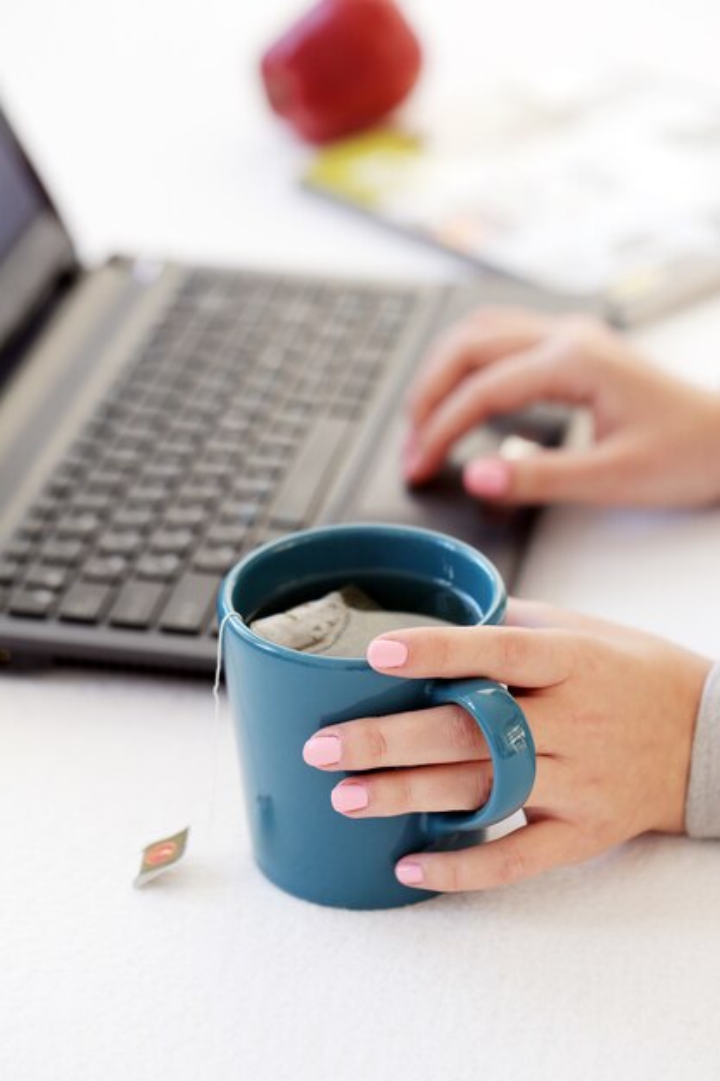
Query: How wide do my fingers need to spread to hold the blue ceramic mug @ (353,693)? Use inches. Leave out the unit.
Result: 3.5
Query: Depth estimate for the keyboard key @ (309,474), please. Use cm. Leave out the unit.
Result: 87.9
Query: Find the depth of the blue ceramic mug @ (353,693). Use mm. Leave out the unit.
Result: 674
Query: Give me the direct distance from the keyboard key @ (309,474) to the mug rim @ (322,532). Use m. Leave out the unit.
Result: 0.156
